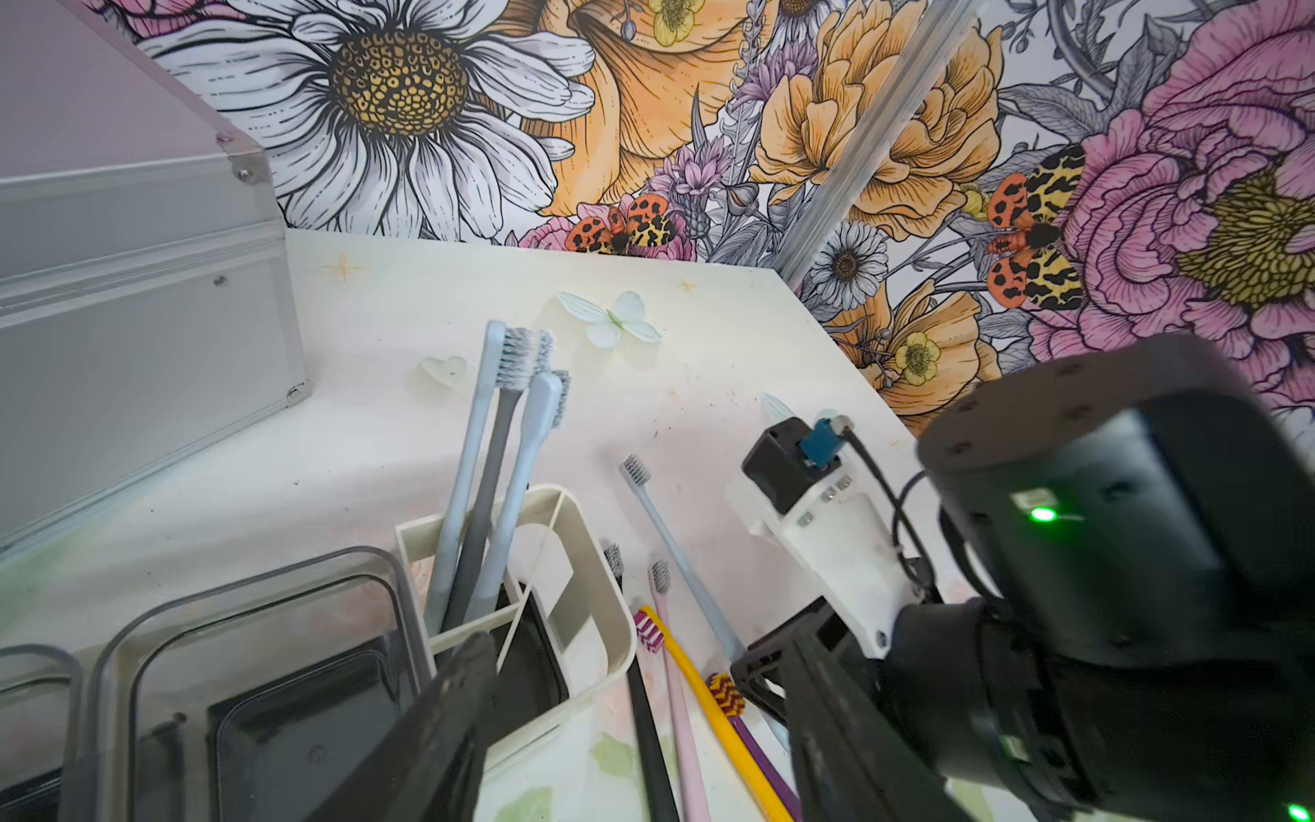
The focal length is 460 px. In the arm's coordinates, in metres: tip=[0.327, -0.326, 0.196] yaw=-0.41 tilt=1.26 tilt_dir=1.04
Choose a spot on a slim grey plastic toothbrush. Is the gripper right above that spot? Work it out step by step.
Slim grey plastic toothbrush: pixel (481, 515)
Where the gripper would land: (504, 783)
Error right in the picture ≈ -0.039 m
Error up in the picture ≈ 0.065 m
Picture right, in the arm's axes = (cos(yaw), sin(yaw)) = (cos(-0.41), sin(-0.41)) = (0.917, -0.399)
Picture up, in the arm's axes = (-sin(yaw), cos(yaw)) = (0.399, 0.917)
Move = error right × picture right + error up × picture up = -0.039 × (0.917, -0.399) + 0.065 × (0.399, 0.917) = (-0.010, 0.075) m
Goal = tip + move = (0.327, -0.326) + (-0.010, 0.075) = (0.317, -0.251) m
Distance to move = √((-0.010)² + 0.075²) = 0.076 m
Lined up (within 0.02 m)? 0.076 ≥ 0.02, so no
